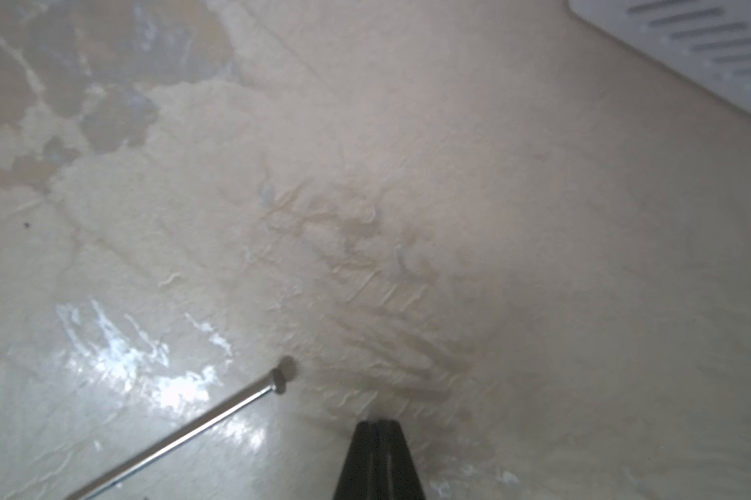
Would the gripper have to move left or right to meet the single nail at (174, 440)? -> left
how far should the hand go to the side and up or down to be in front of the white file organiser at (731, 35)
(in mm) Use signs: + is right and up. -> [83, 95]
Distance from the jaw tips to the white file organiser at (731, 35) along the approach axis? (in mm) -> 30
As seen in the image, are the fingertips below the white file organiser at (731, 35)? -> yes
